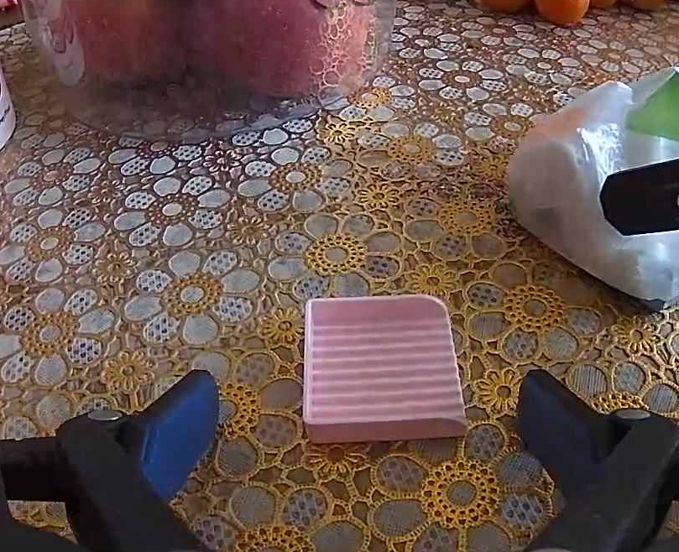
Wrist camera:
Estimate the camera's range to pixel (143, 41). Give it in centimeters. Round it.
Roughly 25 cm from the viewpoint.
Which lies at a shorter distance from the camera: pixel (84, 263) or pixel (478, 95)?
Pixel (84, 263), I think.
please estimate depth for pixel (148, 384)
Give it in centimeters. Round it.
I'd say 17 cm.
the pack located at (563, 183) further from lens than pixel (401, 75)
no
is pixel (189, 546) closer than 3.2 cm to the camera
no
what depth is pixel (52, 119) at
Give it in centimeters. Round it.
The camera is 28 cm from pixel (52, 119).
